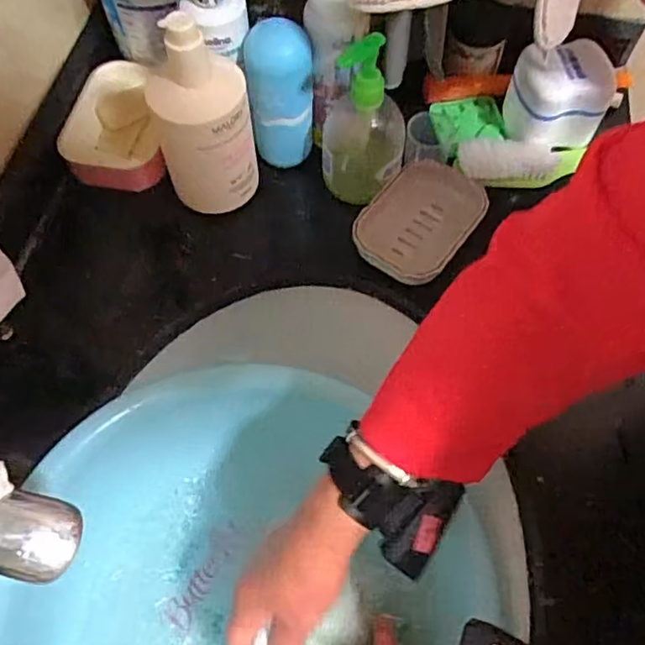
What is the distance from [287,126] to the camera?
52.2 cm

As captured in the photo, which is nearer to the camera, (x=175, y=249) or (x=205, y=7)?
(x=205, y=7)

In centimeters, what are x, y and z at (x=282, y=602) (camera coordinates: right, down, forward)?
(-2.5, 17.8, 38.6)

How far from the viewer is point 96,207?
21.74 inches

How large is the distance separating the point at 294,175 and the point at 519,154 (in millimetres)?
206

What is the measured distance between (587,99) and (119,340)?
44.8 cm

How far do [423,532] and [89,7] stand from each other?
0.56 metres

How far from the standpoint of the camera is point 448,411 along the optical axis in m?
0.35

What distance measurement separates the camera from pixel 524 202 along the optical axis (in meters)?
0.59

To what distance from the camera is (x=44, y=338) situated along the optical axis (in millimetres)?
488

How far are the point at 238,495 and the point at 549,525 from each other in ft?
0.84

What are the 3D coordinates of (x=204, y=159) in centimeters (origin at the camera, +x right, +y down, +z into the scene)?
(-9.3, -12.9, 48.1)

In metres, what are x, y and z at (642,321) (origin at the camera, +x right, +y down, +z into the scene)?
(0.155, -0.001, 0.293)

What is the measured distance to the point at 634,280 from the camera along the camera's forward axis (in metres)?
0.28

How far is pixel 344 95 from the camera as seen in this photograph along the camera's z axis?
0.52 meters

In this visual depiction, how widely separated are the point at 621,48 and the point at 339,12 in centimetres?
31.6

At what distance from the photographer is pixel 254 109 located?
50.6cm

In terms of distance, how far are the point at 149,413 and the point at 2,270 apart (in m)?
0.15

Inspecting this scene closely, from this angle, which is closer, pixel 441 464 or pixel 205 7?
pixel 441 464

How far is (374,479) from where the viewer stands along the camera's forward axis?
1.202 ft

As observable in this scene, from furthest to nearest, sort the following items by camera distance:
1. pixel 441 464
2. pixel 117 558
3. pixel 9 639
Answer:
pixel 117 558 → pixel 9 639 → pixel 441 464

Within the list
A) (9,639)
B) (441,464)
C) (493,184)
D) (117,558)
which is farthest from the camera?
(493,184)

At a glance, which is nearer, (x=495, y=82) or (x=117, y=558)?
(x=117, y=558)
